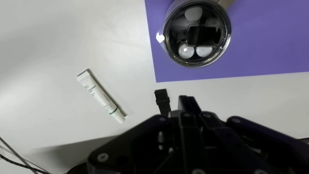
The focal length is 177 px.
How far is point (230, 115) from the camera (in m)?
0.403
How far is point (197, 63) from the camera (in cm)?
24.7
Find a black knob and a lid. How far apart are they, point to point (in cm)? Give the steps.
Black knob: pixel (202, 36), depth ≈ 22.3 cm
Lid: pixel (177, 54), depth ≈ 23.8 cm
Offset across the image ≈ 3.6 cm
Depth offset = 23.8 - 22.3 = 1.5 cm
Total distance = sqrt(offset across the image^2 + depth offset^2) = sqrt(3.6^2 + 1.5^2) = 3.9 cm
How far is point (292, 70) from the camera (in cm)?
33.5
